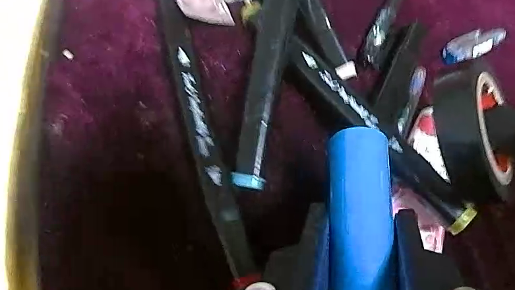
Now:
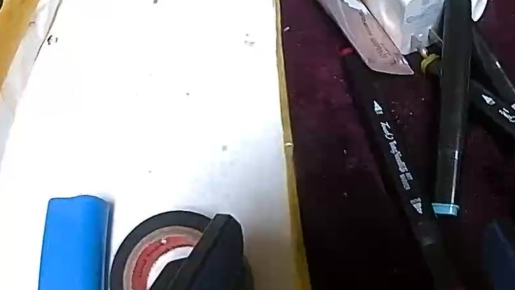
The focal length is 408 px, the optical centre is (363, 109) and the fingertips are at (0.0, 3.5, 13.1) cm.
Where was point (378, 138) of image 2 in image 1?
[178, 92]
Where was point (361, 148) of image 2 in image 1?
[160, 103]
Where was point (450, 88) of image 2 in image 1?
[266, 43]
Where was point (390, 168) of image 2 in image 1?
[187, 129]
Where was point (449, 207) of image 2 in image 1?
[251, 180]
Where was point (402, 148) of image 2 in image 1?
[205, 106]
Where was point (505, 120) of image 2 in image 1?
[325, 86]
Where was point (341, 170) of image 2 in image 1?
[134, 126]
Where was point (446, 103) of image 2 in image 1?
[260, 59]
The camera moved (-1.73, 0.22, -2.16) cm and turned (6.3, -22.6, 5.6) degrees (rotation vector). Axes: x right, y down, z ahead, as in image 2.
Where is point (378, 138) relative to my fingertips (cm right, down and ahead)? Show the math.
In image 1: (178, 92)
Lens distortion: too large to triangulate
Estimated depth ≈ 19.5 cm
Right of the camera = (x − centre x) × depth ÷ focal length = (378 − 363) × 19.5 ÷ 408 = 0.7 cm
Down from the camera = (y − centre y) × depth ÷ focal length = (138 − 109) × 19.5 ÷ 408 = 1.4 cm
Offset = (right, down, depth) − fingertips = (0.7, 1.4, 19.5) − (0.0, 3.5, 13.1) = (0.7, -2.1, 6.4) cm
Would closing now pinch that exact spot? no
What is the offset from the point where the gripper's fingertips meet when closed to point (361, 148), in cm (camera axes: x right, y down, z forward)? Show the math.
In image 1: (160, 103)
Lens distortion: too large to triangulate
Estimated depth ≈ 20.5 cm
Right of the camera = (x − centre x) × depth ÷ focal length = (361 − 363) × 20.5 ÷ 408 = -0.1 cm
Down from the camera = (y − centre y) × depth ÷ focal length = (148 − 109) × 20.5 ÷ 408 = 2.0 cm
Offset = (right, down, depth) − fingertips = (-0.1, 2.0, 20.5) − (0.0, 3.5, 13.1) = (-0.1, -1.5, 7.4) cm
Would closing now pinch that exact spot? no
